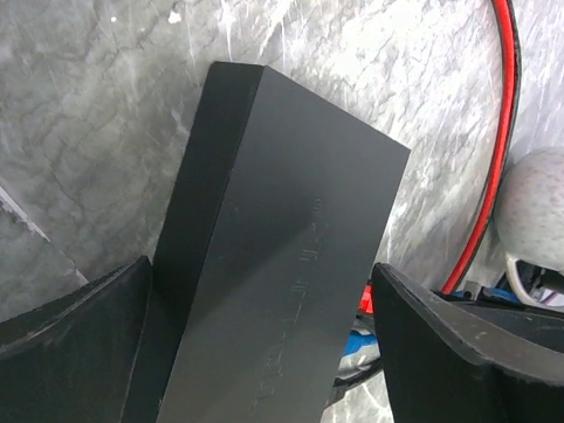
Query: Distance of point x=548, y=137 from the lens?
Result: The depth is 0.436m.
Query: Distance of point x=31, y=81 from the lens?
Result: The depth is 0.115m.
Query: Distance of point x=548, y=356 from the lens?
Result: The depth is 0.076m.
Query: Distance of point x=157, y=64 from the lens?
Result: The depth is 0.138m.
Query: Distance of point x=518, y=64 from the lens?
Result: The depth is 0.331m.
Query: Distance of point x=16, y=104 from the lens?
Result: The depth is 0.114m.
